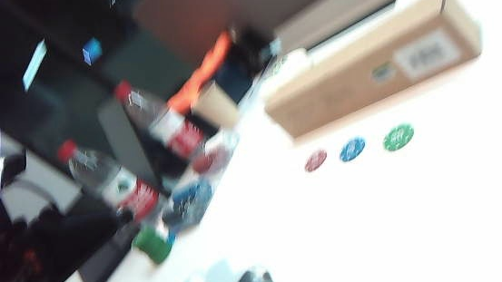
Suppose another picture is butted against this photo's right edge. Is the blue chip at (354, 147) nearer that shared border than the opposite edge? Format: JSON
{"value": "yes"}
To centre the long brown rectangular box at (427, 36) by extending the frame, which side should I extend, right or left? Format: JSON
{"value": "right"}
